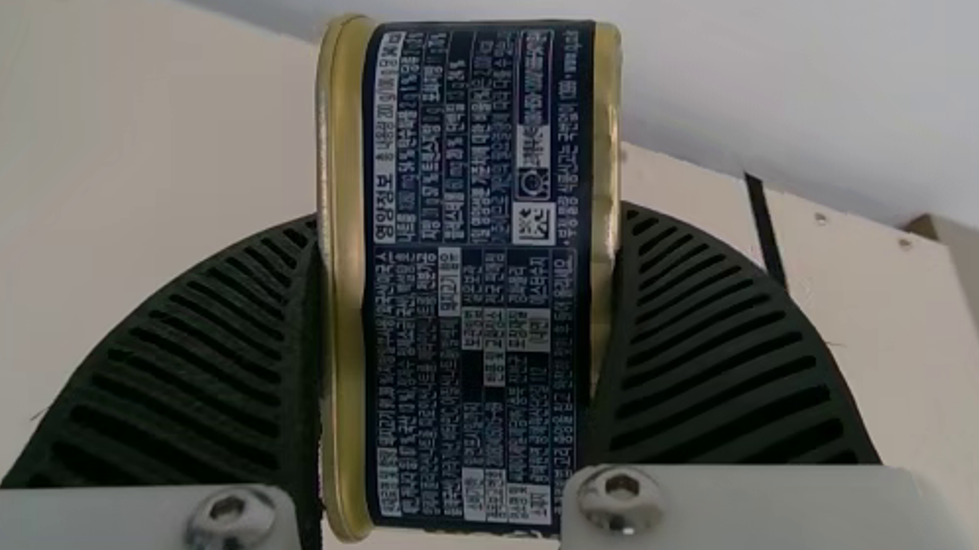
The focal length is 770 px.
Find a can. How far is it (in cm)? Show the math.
Pixel: (474, 275)
Endpoints: (468, 22), (468, 531)
Size in pixels = 531 - 22 = 509 px
Physical size: about 7.8 cm
Depth = focal length * physical size / size in pixels = 770 * 7.8 / 509 = 11.8 cm
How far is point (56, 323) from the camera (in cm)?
40.0
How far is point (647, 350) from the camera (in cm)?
9.6
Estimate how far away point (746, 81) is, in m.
0.696
